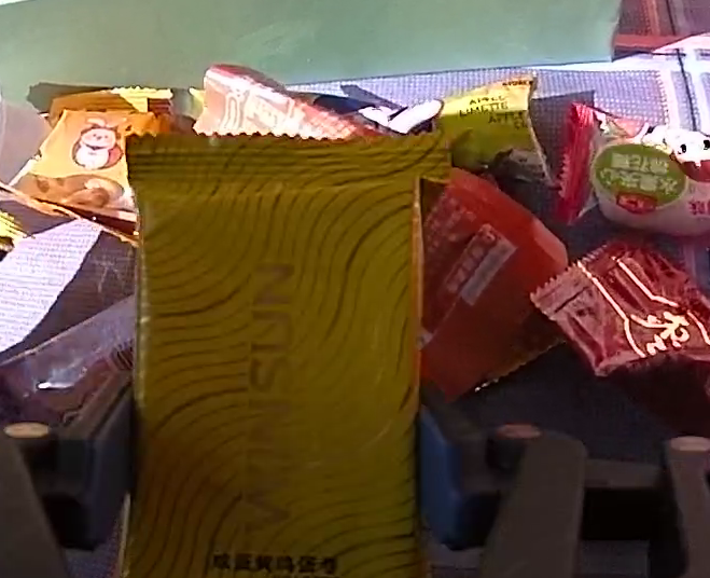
Locate the olive-yellow wavy-patterned packet with one point. (Use none if it's out of view.) x=276, y=340
How much more distant than the point at x=155, y=252 is the point at x=642, y=416? Answer in inches. 3.1 in
